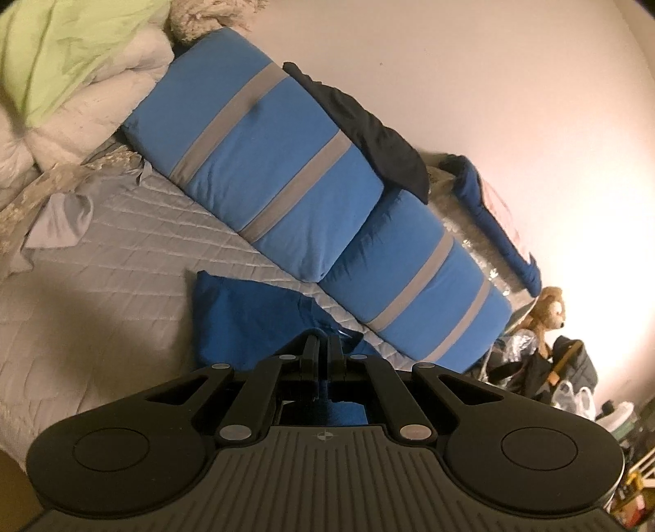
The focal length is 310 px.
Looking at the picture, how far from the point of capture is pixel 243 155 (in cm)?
54.2

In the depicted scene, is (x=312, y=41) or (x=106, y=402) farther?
(x=312, y=41)

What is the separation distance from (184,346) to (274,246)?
0.333m

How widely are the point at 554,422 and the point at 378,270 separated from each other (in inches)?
26.05

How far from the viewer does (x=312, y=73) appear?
0.785m

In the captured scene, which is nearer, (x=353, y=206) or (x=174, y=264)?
(x=174, y=264)

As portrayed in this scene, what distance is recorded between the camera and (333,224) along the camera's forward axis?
65.3cm

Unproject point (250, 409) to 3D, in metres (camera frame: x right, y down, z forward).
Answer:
(-0.018, 0.034, 0.068)

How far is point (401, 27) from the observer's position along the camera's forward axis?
694 millimetres

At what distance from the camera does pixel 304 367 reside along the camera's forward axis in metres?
0.101

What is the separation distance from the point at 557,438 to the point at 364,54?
1002 mm

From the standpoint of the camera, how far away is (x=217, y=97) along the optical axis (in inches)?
18.99

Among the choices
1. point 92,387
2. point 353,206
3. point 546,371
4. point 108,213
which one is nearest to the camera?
point 92,387

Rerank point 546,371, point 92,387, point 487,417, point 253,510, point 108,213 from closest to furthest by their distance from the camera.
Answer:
1. point 253,510
2. point 487,417
3. point 92,387
4. point 108,213
5. point 546,371

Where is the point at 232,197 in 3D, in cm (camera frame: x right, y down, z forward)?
(-18.5, -15.3, 57.7)

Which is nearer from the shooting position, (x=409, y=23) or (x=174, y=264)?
(x=174, y=264)

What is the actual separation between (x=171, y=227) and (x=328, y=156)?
34.3 cm

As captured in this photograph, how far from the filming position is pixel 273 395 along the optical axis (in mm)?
78

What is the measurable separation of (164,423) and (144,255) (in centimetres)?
42.2

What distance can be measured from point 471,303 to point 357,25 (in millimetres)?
903

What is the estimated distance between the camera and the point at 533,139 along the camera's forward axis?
32.77 inches

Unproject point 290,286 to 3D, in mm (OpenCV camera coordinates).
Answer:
(-74, 27, 654)

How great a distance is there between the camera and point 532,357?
2.737 ft
